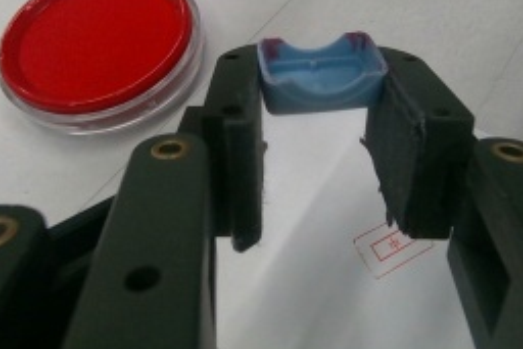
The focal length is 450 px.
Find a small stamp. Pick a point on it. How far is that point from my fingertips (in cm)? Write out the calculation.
Where the fingertips would meet: pixel (305, 107), depth ≈ 10.8 cm
Small stamp: pixel (387, 250), depth ≈ 13.7 cm
Forward = object depth - fingertip depth = 13.7 - 10.8 = 2.9 cm
Right of the fingertips ≈ 2.6 cm
Down from the fingertips ≈ 4.3 cm
Total distance = sqrt(forward^2 + right^2 + down^2) = sqrt(2.9^2 + 2.6^2 + 4.3^2) = 5.8 cm
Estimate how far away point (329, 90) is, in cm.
8.4
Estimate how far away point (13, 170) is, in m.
0.160
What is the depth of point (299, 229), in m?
0.142
